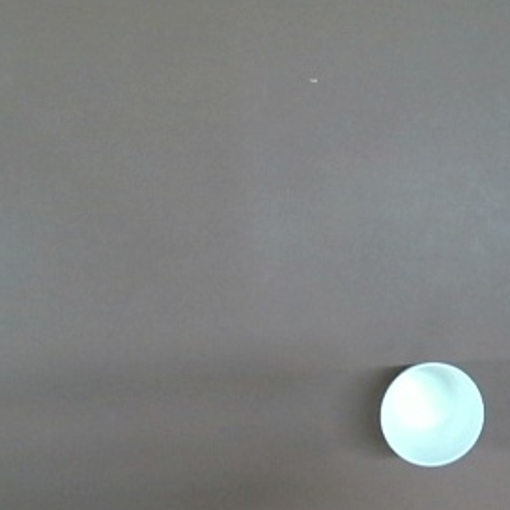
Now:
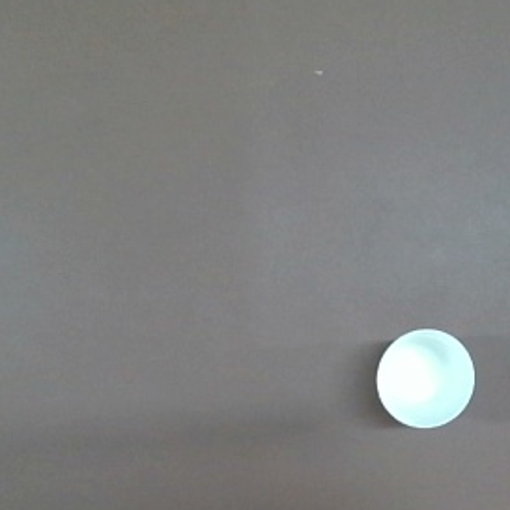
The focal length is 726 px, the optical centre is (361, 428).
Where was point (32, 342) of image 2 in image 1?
[15, 372]
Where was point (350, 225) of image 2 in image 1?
[349, 244]
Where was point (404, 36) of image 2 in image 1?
[405, 40]
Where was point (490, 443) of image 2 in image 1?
[498, 472]
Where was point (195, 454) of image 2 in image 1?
[189, 487]
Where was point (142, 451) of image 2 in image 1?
[134, 484]
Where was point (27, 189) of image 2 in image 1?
[3, 210]
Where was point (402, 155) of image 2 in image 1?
[404, 170]
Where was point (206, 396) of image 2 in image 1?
[200, 427]
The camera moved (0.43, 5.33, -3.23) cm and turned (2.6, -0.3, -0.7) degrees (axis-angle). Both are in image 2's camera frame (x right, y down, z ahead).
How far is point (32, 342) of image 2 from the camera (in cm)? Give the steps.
Same point in image 1: (15, 372)
Lens distortion: small
Without the rotation = (15, 372) rotated by (-2.6, 0.3, 0.7) degrees = (21, 401)
Disparity in y = 401 - 342 = 59 px
Pixels from centre = 401 - 428 = -27 px
Depth = (focal length * move down - pixels from centre * move ahead) / disparity = (726 * 5.33 - (-27) * (-3.23)) / 59 = (3869.58 - 87.21) / 59 = 3782.37 / 59 = 64.1 cm
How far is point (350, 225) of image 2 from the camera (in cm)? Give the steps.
Same point in image 1: (349, 244)
Lens distortion: small
Without the rotation = (349, 244) rotated by (-2.6, 0.3, 0.7) degrees = (355, 279)
Disparity in y = 279 - 225 = 54 px
Pixels from centre = 279 - 428 = -149 px
Depth = (focal length * move down - pixels from centre * move ahead) / disparity = (726 * 5.33 - (-149) * (-3.23)) / 54 = (3869.58 - 481.27) / 54 = 3388.31 / 54 = 62.7 cm
